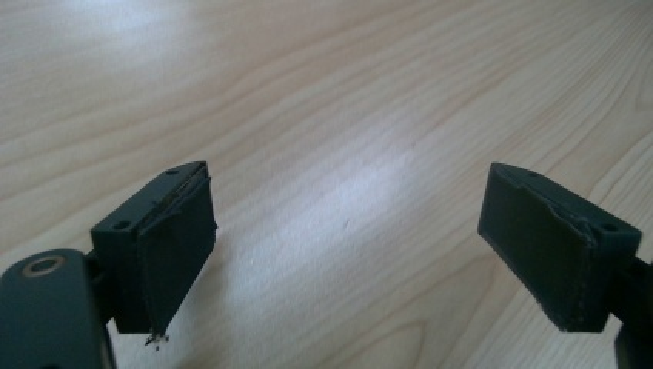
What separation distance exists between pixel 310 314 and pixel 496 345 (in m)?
0.062

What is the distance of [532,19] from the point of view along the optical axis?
216 millimetres

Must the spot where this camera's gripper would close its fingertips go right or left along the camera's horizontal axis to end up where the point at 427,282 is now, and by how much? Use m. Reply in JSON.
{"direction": "right", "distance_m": 0.025}

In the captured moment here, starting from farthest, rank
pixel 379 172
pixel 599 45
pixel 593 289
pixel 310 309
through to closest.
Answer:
pixel 599 45, pixel 379 172, pixel 310 309, pixel 593 289

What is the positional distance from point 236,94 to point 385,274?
98 mm

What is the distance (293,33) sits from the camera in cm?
17.5

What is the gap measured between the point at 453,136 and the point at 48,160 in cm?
16.2

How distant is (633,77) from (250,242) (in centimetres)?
24.1

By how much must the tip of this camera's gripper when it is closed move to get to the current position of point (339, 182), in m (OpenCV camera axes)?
(-0.005, -0.003, 0.020)

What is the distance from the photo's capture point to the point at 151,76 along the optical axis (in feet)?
0.477

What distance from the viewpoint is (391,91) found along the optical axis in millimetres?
162

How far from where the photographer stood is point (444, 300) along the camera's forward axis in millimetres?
114

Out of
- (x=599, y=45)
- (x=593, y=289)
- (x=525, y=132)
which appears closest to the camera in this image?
(x=593, y=289)

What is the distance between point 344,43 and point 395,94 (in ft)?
0.136

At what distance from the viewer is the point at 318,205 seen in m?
0.125

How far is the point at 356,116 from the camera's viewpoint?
15.1cm

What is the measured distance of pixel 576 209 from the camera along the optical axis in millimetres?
71

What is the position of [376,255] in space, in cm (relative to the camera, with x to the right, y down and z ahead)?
(1.8, 2.5, 11.9)

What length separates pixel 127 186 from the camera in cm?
11.8

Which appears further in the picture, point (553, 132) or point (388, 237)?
point (553, 132)

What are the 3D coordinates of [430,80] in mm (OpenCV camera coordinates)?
(53, -53, 170)

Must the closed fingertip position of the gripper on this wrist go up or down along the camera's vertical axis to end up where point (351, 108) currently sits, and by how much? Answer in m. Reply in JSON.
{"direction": "up", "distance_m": 0.037}

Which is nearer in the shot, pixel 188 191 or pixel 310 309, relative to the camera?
pixel 188 191

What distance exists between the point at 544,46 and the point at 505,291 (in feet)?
0.533

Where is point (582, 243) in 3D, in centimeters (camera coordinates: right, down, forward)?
(5.1, 1.2, 6.6)

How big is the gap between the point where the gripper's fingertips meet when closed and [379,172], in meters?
0.029

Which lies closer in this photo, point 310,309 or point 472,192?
point 310,309
